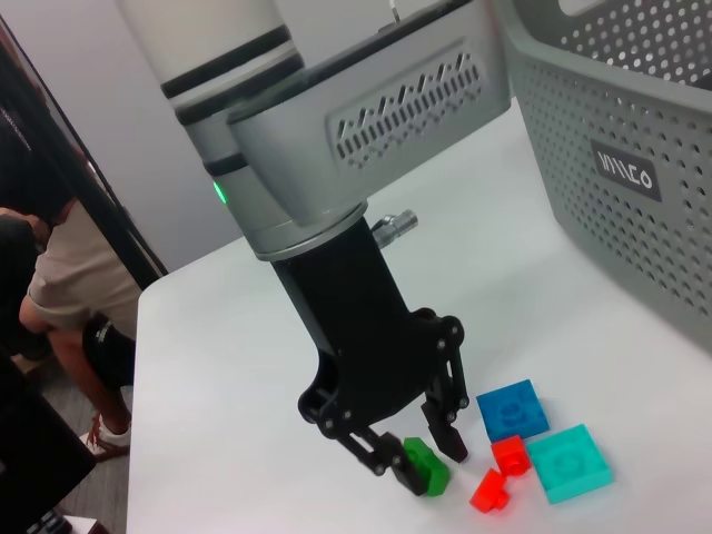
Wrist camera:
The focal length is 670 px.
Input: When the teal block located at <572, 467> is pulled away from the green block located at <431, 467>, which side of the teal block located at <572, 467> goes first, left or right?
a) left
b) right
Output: b) right
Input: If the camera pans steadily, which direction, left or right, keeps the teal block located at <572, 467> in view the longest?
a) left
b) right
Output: b) right
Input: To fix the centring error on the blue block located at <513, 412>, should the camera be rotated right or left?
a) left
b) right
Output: b) right
